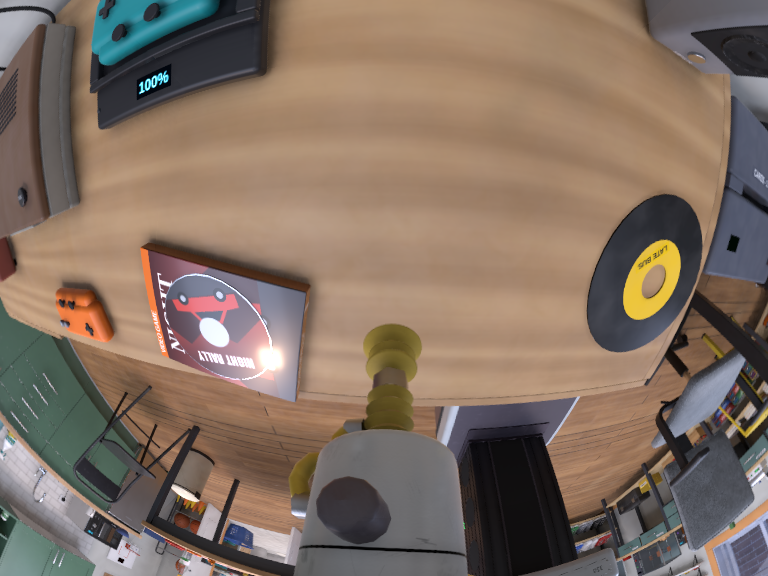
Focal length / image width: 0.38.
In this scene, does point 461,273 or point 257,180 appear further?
point 461,273

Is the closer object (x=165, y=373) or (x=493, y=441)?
(x=493, y=441)

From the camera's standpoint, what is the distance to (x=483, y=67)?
142mm

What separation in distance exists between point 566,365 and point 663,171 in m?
0.211

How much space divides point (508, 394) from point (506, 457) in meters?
0.776

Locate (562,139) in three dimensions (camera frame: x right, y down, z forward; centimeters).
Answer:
(12.4, -10.3, 15.9)

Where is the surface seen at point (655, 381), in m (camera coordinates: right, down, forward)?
(1.592, 0.548, 1.129)

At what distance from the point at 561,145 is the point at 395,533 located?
8.81 inches

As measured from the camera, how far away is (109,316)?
26.3 cm

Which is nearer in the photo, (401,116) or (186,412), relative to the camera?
(401,116)

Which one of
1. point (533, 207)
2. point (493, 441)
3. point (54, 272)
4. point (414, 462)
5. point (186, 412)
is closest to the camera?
point (414, 462)

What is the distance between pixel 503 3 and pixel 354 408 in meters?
1.340

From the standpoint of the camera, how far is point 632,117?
0.140 metres

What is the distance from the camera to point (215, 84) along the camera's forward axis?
0.459 ft

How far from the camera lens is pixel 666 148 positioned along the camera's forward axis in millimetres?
144

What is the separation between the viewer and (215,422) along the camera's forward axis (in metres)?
1.418

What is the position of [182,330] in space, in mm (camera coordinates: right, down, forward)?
(-197, 42, 238)

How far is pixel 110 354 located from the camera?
126.0 cm

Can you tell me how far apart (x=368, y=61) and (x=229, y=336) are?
244 mm

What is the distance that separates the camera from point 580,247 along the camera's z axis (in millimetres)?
195

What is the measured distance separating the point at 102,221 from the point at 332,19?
0.292m

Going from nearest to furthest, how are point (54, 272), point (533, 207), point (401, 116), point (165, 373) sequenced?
point (401, 116) < point (533, 207) < point (54, 272) < point (165, 373)

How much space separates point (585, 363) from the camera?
252 millimetres
